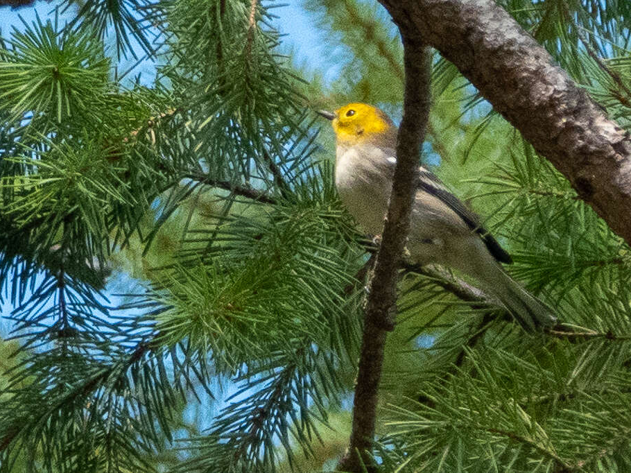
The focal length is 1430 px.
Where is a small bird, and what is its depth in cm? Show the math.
Location: (428, 211)
Edges: (317, 112), (550, 326)
Size in pixels = sqrt((550 - 317)^2 + (326 - 112)^2) = 316 px
True size: about 12.0 cm
Distance = focal length * true size / size in pixels = 1430 * 12.0 / 316 = 54.3 cm
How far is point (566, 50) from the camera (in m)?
0.418
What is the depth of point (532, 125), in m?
0.374
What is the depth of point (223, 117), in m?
0.403
